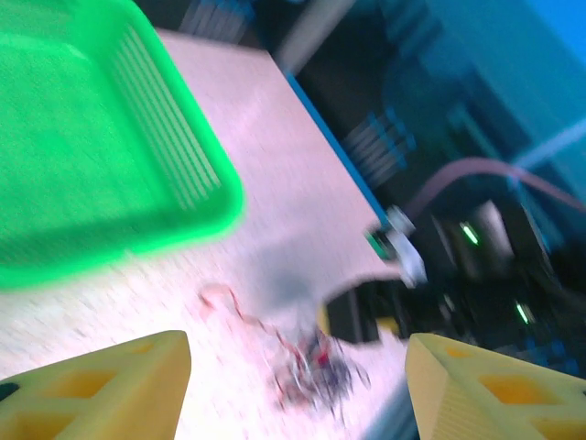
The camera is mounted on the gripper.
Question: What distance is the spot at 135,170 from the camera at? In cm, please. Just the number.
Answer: 43.1

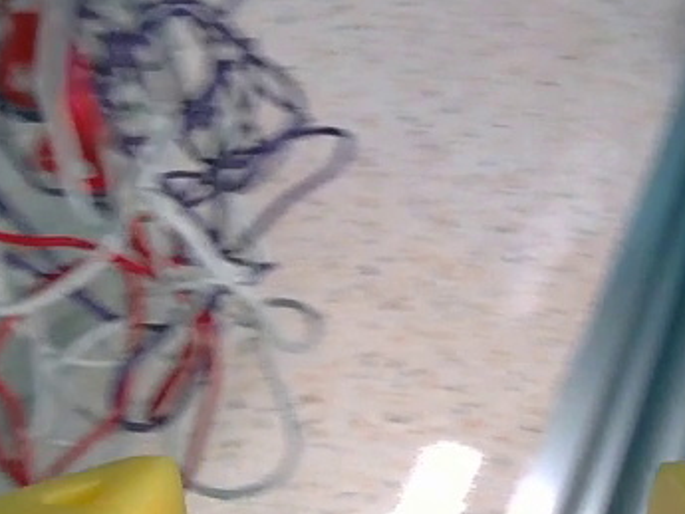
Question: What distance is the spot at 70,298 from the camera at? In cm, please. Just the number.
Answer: 21.6

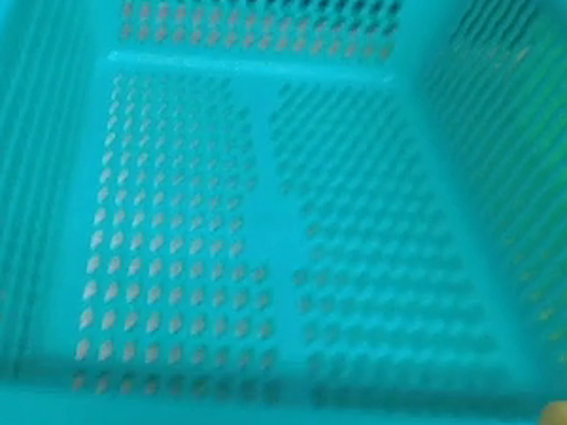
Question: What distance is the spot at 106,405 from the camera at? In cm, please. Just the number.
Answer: 14.9

